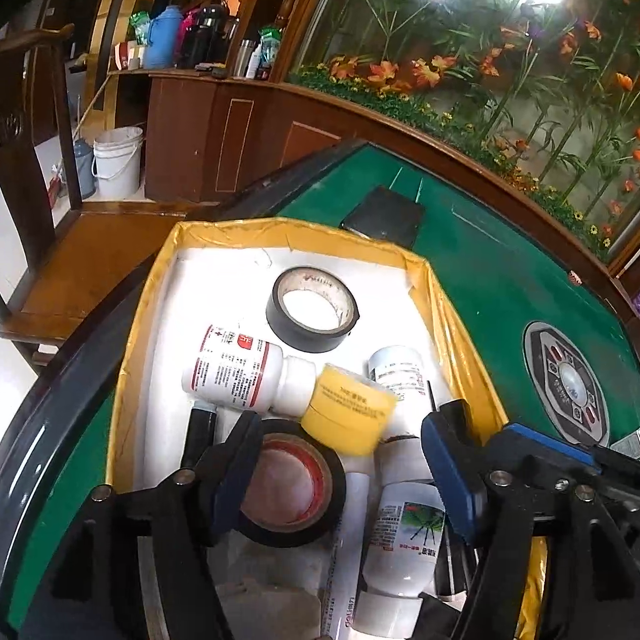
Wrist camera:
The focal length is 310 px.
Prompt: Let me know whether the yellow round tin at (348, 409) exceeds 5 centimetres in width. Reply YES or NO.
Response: NO

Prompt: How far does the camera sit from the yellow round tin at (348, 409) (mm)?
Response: 138 millimetres

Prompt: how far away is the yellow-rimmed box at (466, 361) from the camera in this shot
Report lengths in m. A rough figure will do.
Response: 0.18 metres

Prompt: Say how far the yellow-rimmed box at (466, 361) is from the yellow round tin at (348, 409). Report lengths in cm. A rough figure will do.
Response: 9 centimetres

